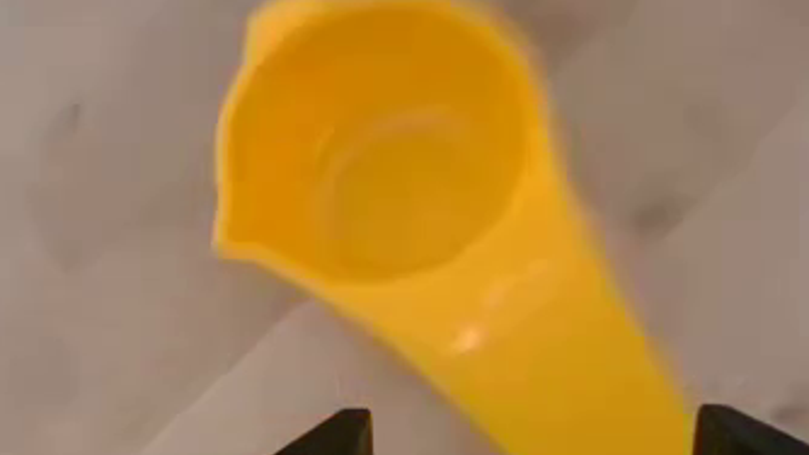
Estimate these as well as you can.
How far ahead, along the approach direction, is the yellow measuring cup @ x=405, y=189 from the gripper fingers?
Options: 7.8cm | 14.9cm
7.8cm
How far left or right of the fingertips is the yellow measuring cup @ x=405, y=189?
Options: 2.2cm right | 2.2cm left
2.2cm left
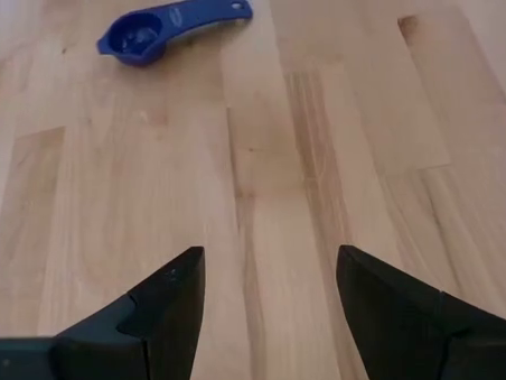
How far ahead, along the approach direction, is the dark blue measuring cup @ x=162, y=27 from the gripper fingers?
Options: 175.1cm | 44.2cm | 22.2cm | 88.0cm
22.2cm
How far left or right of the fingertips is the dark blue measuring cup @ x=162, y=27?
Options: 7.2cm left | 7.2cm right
7.2cm left
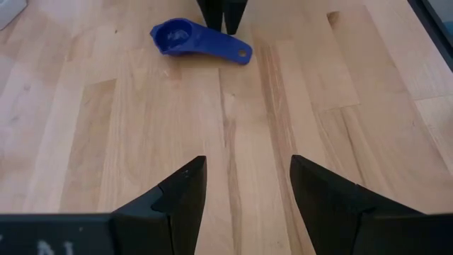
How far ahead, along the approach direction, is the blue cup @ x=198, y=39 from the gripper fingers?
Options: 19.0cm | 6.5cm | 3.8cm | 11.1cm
19.0cm
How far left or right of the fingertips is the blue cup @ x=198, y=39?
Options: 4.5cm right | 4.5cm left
4.5cm left
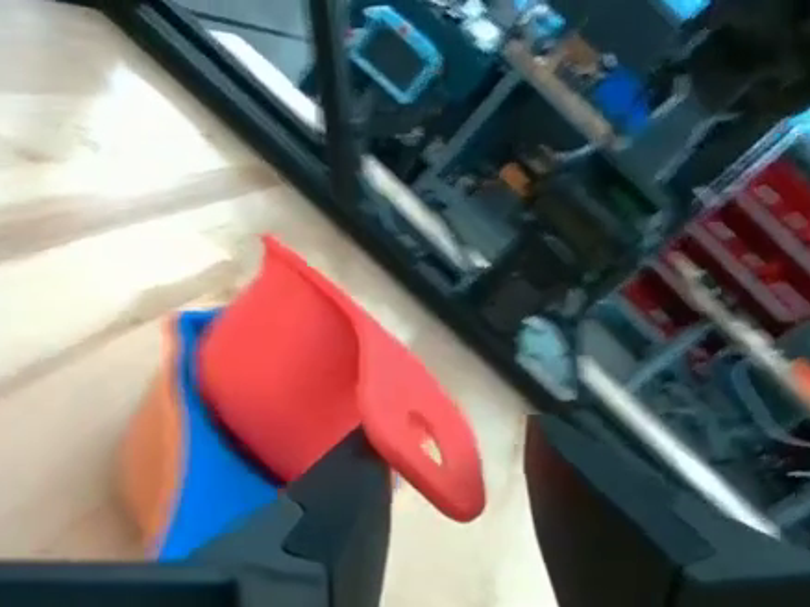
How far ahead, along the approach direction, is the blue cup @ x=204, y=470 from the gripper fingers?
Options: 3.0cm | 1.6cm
3.0cm
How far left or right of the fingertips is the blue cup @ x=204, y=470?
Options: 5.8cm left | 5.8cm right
5.8cm left
